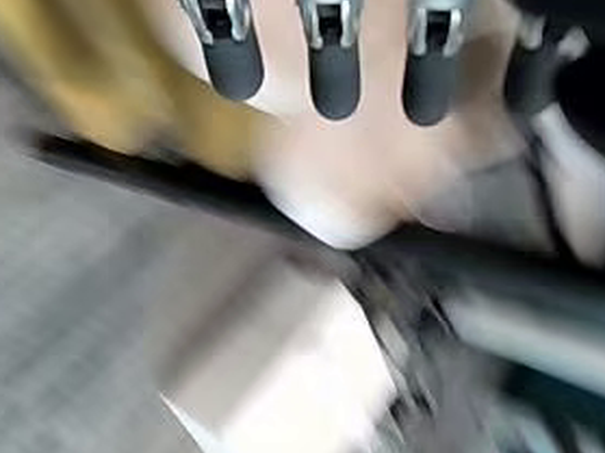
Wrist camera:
I want to know how far the point at column 44, row 198 is from the camera.
741 mm

How much extra depth does the point at column 256, row 393 have over the point at column 11, row 174?
135 mm

Work out how far the point at column 55, row 295 is from the camera's viewpoint.
771 mm

What's the distance to the point at column 217, row 33 from the camera position?
217 mm

which one is more distant the point at column 100, row 154 or the point at column 215, row 386
the point at column 215, row 386

dist the point at column 256, row 393 to the point at column 215, row 386?
63 mm

